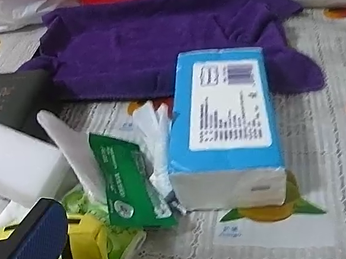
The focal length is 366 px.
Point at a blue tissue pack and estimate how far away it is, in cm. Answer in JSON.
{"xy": [225, 122], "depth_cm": 30.2}
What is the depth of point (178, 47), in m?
0.491
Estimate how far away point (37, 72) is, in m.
0.376
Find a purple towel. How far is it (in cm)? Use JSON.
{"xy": [156, 45], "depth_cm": 50.6}
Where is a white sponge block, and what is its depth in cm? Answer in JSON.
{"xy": [14, 164], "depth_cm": 25.4}
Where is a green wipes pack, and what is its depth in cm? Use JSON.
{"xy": [127, 181], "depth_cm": 29.6}
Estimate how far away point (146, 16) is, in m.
0.568
